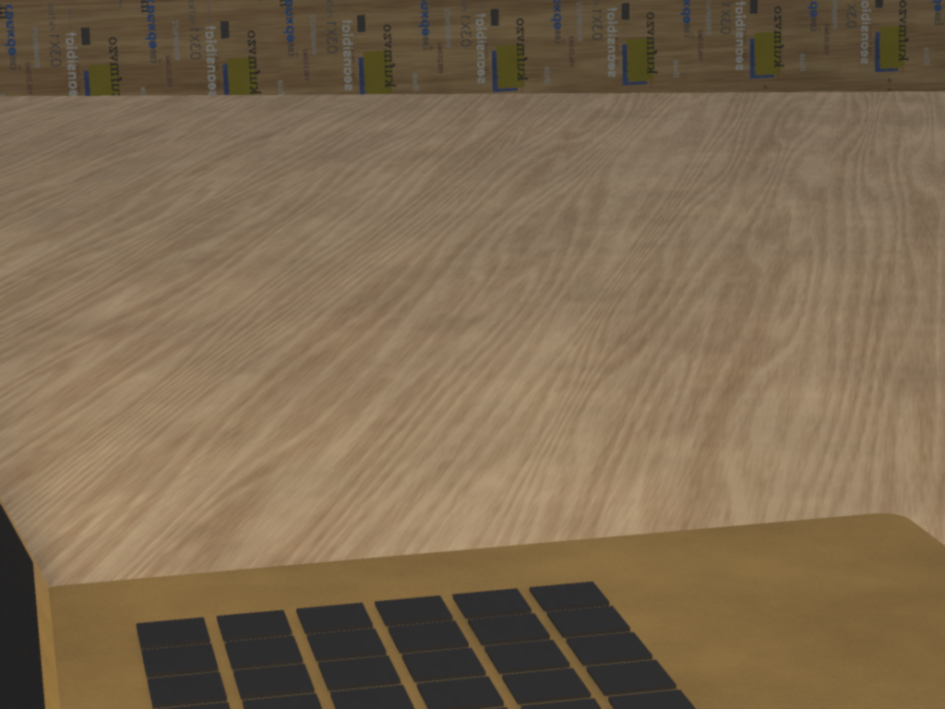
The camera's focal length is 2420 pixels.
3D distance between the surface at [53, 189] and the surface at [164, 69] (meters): 2.040
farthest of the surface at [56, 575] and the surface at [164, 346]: surface at [164, 346]
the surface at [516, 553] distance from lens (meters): 0.617
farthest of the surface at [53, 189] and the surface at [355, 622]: surface at [53, 189]
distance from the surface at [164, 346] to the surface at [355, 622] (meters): 0.371
